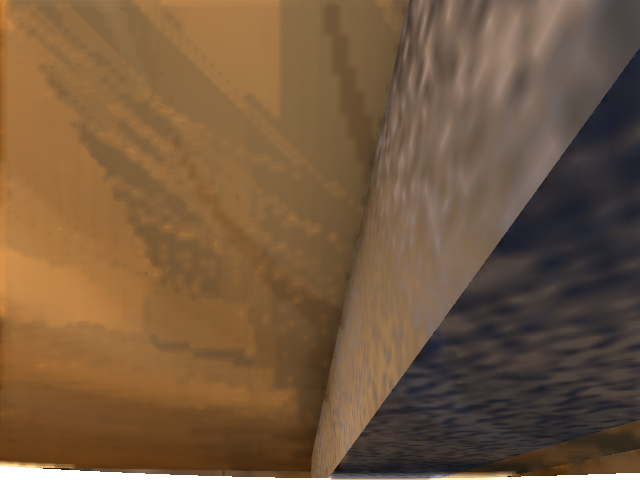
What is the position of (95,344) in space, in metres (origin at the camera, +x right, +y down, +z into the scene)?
(-0.194, 0.090, 0.336)

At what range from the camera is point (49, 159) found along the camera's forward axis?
0.533ft

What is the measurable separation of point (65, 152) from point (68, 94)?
1.22 inches

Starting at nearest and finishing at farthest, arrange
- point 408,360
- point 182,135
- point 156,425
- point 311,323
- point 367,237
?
1. point 408,360
2. point 182,135
3. point 367,237
4. point 311,323
5. point 156,425

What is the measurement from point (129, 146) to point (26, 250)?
116 mm

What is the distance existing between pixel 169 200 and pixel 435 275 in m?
0.142

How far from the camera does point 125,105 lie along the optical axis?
141mm

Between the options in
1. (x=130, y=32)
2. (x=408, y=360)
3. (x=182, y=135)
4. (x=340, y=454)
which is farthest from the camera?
(x=340, y=454)

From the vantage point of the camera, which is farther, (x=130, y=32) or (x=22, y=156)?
(x=22, y=156)

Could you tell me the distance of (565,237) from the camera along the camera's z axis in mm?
53

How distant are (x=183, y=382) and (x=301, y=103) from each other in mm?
382

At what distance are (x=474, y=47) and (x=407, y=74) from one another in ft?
0.156

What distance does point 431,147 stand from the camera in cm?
8.5

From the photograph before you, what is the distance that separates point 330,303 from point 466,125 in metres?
0.212

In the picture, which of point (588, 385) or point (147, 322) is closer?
point (588, 385)

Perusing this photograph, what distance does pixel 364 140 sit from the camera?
6.02 inches

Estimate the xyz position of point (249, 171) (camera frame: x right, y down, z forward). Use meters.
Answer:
(-0.030, -0.030, 0.167)

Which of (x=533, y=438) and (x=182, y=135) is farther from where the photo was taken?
(x=533, y=438)

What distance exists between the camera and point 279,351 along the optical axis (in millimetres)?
346

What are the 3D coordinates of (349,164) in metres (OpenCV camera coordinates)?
(0.012, -0.032, 0.163)

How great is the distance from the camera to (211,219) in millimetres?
194

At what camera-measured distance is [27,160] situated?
6.42 inches

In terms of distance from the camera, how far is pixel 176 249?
8.50 inches
